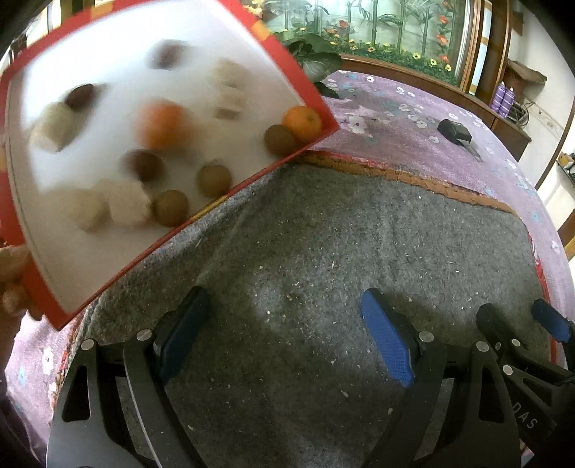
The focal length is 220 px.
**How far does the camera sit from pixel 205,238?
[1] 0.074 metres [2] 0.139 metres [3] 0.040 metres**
2

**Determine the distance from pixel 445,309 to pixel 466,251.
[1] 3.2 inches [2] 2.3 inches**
2

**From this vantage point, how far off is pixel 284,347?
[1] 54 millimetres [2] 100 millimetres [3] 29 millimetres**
2

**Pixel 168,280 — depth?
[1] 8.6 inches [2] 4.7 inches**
2

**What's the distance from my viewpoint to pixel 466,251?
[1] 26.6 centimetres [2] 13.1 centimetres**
2

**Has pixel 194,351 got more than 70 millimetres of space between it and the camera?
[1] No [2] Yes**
2

